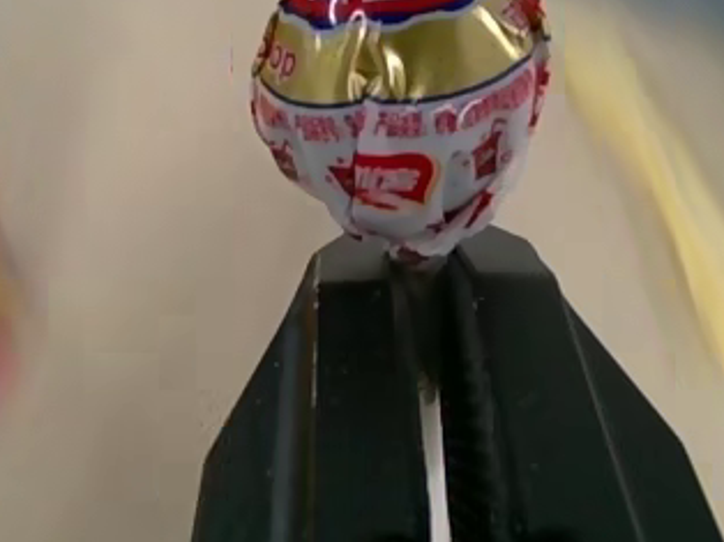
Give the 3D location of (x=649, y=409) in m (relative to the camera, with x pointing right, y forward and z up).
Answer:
(0.021, 0.069, -0.010)

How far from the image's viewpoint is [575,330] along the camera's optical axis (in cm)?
7.3

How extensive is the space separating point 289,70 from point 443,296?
2.4 cm

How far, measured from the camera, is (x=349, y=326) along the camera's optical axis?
74mm

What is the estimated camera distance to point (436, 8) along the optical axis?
0.071 metres

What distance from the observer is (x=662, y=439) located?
67 mm

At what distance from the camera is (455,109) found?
2.75 inches

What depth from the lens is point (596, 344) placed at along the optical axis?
2.85 inches

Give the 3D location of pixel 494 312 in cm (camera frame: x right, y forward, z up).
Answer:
(1.1, 7.4, -0.3)

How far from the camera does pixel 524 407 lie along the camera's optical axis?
6.7cm

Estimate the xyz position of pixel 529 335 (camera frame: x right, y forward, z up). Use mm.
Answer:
(13, 72, -5)

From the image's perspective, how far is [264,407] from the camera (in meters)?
0.069

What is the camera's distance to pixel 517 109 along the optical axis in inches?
2.88
